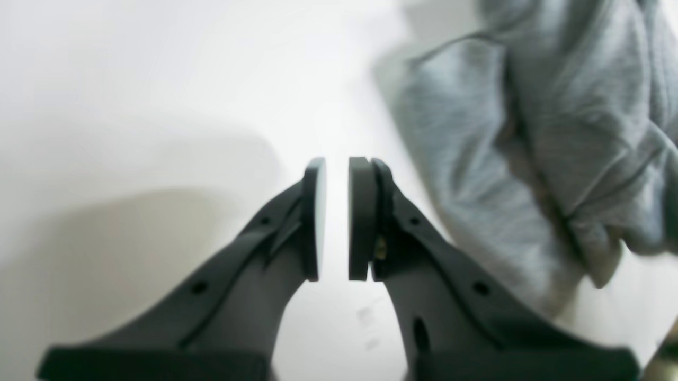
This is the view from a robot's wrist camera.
Is the surface at (374,235) further away from the camera than the surface at (458,327)? (yes/no)
=> yes
Is the surface at (392,273) further away from the camera than the surface at (344,230)? (yes/no)
=> no
Is the surface at (406,106) further away from the camera than the surface at (575,159)? (yes/no)
=> no
How far apart, point to point, are the surface at (11,107) and the surface at (344,230) (m)?
=> Roughly 0.151 metres in a straight line.
